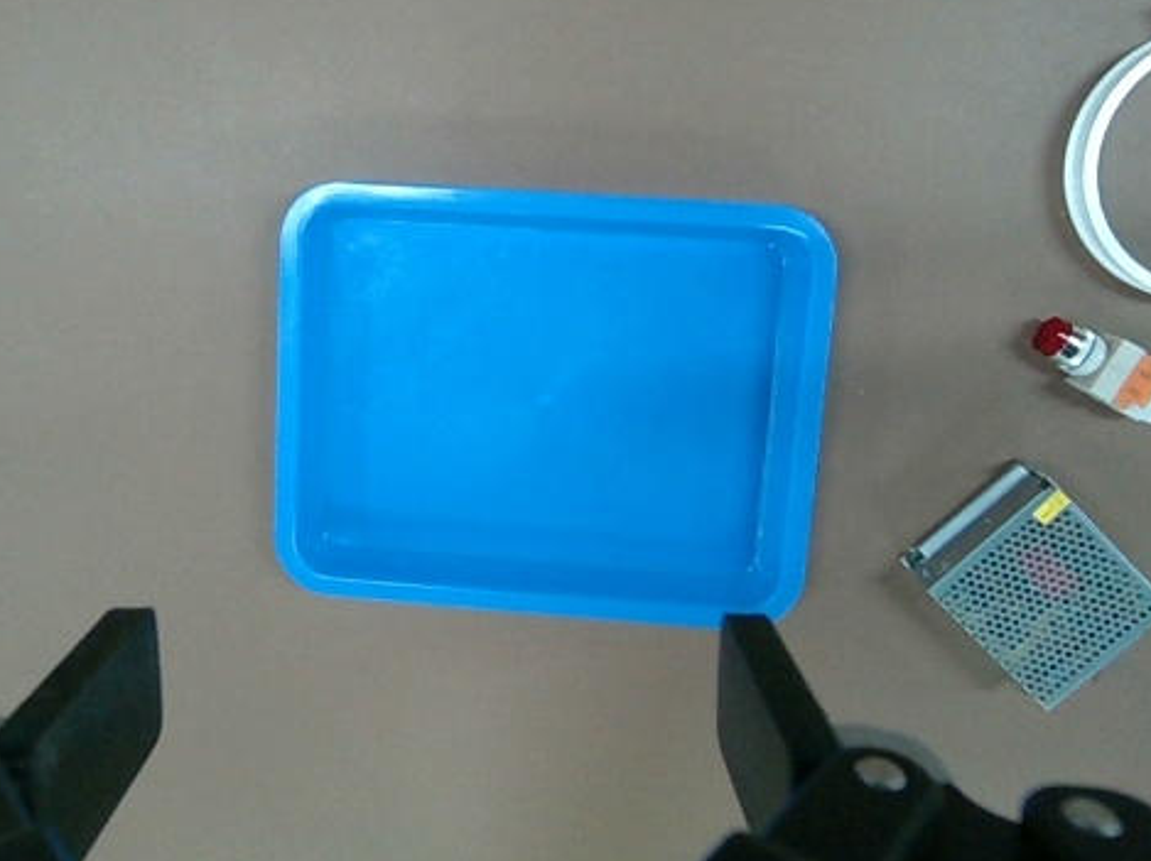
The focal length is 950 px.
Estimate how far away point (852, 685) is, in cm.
62.7
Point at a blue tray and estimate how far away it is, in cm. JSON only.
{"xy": [553, 396], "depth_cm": 61.3}
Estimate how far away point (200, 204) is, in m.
0.612
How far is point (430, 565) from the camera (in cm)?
62.2
